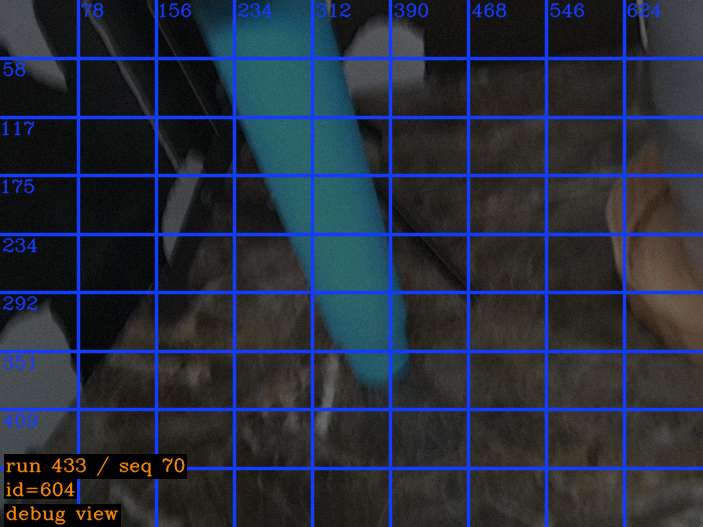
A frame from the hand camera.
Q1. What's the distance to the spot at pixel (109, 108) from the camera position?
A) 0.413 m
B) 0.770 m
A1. A) 0.413 m

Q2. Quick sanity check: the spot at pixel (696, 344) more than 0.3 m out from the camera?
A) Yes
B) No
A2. B) No

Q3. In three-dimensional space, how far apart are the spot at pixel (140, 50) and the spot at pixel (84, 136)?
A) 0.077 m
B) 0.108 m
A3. A) 0.077 m

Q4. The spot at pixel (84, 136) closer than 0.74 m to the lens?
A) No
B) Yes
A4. B) Yes

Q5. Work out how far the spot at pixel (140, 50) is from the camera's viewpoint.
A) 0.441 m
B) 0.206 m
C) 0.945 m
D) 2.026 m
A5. A) 0.441 m

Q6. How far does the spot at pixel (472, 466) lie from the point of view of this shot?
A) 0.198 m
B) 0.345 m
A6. A) 0.198 m

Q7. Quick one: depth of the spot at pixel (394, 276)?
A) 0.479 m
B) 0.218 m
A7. B) 0.218 m

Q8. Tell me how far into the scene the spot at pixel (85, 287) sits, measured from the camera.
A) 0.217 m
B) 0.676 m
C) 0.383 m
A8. C) 0.383 m

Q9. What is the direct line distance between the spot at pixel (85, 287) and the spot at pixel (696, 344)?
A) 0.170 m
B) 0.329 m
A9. B) 0.329 m

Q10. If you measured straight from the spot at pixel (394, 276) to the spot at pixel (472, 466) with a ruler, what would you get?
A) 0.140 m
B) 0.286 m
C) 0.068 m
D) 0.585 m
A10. C) 0.068 m

